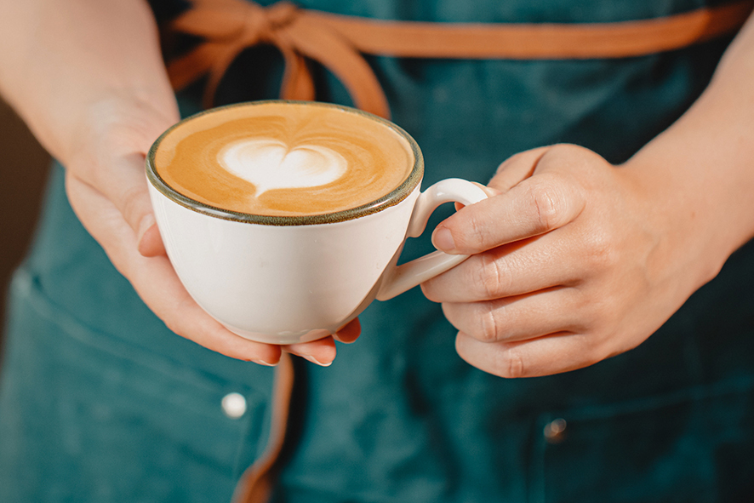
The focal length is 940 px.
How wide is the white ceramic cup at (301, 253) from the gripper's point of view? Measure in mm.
Somewhere near 113 mm.

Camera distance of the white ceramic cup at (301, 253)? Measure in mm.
I'd estimate 318 mm.

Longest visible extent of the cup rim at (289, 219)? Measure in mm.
Around 95 mm, longest side.

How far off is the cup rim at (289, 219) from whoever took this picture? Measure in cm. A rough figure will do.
Roughly 31 cm.

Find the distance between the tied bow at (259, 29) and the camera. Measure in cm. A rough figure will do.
About 49 cm from the camera.

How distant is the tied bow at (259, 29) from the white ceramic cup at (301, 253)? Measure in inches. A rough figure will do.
Estimated: 8 in.

